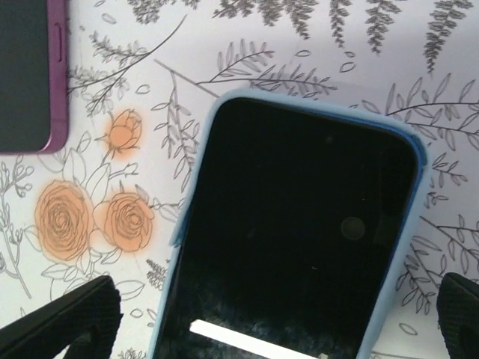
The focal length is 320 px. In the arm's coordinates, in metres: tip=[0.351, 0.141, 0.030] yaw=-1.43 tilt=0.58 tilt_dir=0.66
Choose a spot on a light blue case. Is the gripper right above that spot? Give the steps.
Light blue case: pixel (346, 114)
Going straight down, the gripper lands at: (291, 287)
Gap right in the picture ≈ 0.019 m
Gap up in the picture ≈ 0.056 m
Picture right, in the arm's axes = (cos(yaw), sin(yaw)) = (cos(-1.43), sin(-1.43)) = (0.140, -0.990)
Picture up, in the arm's axes = (-sin(yaw), cos(yaw)) = (0.990, 0.140)
Move = gap right × picture right + gap up × picture up = 0.019 × (0.140, -0.990) + 0.056 × (0.990, 0.140) = (0.058, -0.011) m
Target = tip + move = (0.351, 0.141) + (0.058, -0.011) = (0.409, 0.130) m
Distance to move = √(0.058² + (-0.011)²) = 0.059 m
Lined up (within 0.02 m)? 0.059 ≥ 0.02, so no
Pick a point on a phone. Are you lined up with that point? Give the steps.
Phone: pixel (300, 209)
Going straight down, the gripper lands at: (291, 287)
Gap right in the picture ≈ 0.004 m
Gap up in the picture ≈ 0.026 m
Picture right, in the arm's axes = (cos(yaw), sin(yaw)) = (cos(-1.43), sin(-1.43)) = (0.140, -0.990)
Picture up, in the arm's axes = (-sin(yaw), cos(yaw)) = (0.990, 0.140)
Move = gap right × picture right + gap up × picture up = 0.004 × (0.140, -0.990) + 0.026 × (0.990, 0.140) = (0.026, 0.000) m
Target = tip + move = (0.351, 0.141) + (0.026, 0.000) = (0.377, 0.141) m
Distance to move = √(0.026² + 0.000²) = 0.026 m
Lined up (within 0.02 m)? 0.026 ≥ 0.02, so no
